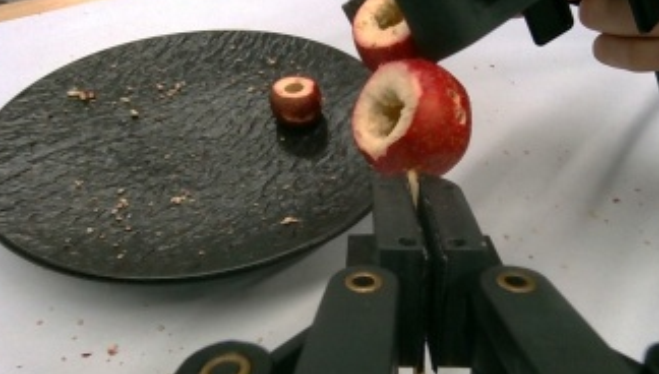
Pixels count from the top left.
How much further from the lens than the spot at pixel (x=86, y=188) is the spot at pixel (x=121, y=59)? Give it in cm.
7.3 centimetres
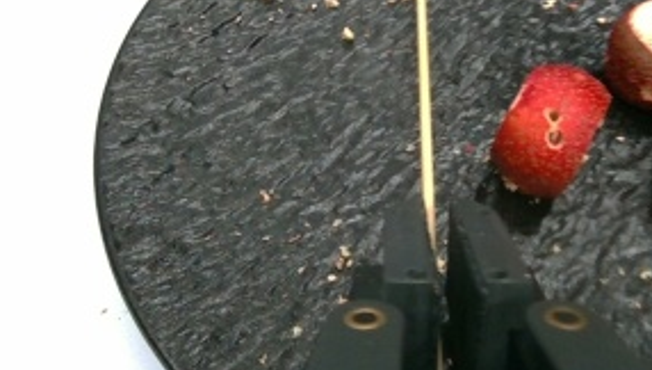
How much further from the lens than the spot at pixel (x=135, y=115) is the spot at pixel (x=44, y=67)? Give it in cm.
4.1 centimetres
